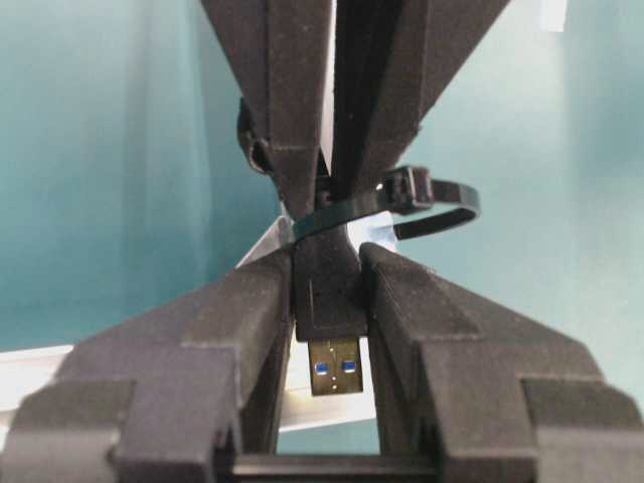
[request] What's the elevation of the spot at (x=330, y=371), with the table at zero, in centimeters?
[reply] 7.3
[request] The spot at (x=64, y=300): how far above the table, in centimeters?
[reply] 0.0
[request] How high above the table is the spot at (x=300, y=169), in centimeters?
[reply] 8.2
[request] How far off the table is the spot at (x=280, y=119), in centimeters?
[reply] 9.3
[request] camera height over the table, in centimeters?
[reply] 20.2
